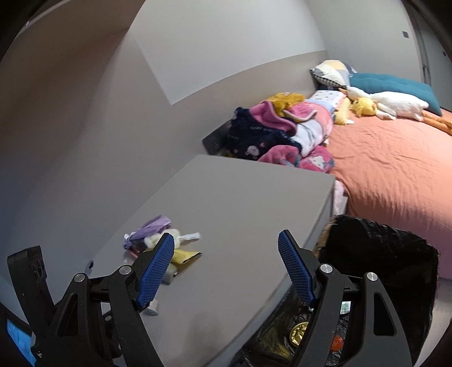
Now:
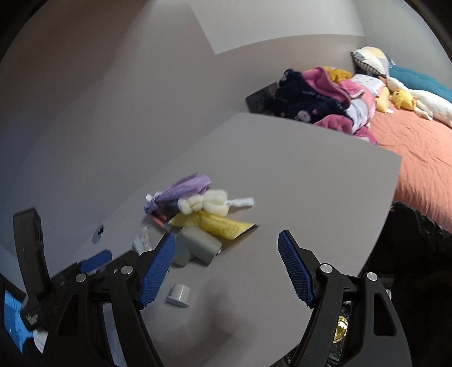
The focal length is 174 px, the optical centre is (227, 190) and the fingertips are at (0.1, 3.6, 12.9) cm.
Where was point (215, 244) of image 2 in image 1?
[171, 268]
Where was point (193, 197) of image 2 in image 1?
[154, 235]
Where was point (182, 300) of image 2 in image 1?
[152, 309]
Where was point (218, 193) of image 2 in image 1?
[172, 231]
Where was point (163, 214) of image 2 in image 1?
[137, 249]
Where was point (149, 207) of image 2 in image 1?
[126, 244]
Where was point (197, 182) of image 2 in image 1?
[159, 223]
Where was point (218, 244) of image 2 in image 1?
[173, 268]
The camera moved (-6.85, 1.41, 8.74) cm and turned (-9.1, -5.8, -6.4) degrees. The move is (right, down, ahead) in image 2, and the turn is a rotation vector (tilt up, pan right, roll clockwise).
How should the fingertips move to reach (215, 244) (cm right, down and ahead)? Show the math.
In image 1: (171, 268)
Lens distortion: too large to triangulate
Depth by eye: about 21.8 cm
Right of the camera: about -1.5 cm
Down from the camera: about 7.1 cm
From the fingertips = (right, down, depth) - fingertips = (-1.5, 7.1, 21.8) - (0.1, 3.6, 12.9) = (-1.6, 3.5, 8.9) cm
Would the fingertips close on that exact spot? no
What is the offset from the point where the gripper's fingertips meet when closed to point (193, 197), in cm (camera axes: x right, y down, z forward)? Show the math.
In image 1: (154, 235)
Lens distortion: too large to triangulate
Depth by eye: about 24.7 cm
Right of the camera = (x - centre x) * depth / focal length = (193 - 227) * 24.7 / 174 = -4.8 cm
Down from the camera = (y - centre y) * depth / focal length = (197 - 190) * 24.7 / 174 = 1.0 cm
From the fingertips = (right, down, depth) - fingertips = (-4.8, 1.0, 24.7) - (0.1, 3.6, 12.9) = (-4.9, -2.6, 11.8) cm
Would the fingertips close on that exact spot? no
